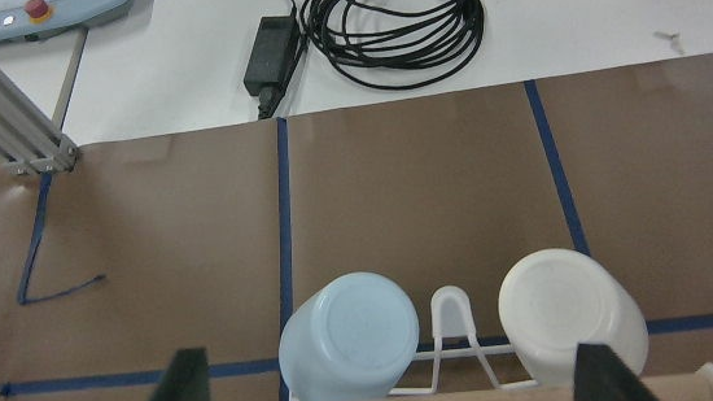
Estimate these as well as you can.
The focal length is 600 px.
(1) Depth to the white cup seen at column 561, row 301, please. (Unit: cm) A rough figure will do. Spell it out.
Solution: Thirty centimetres
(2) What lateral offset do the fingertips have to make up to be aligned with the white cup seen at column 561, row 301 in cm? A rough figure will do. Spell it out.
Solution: Right ten centimetres
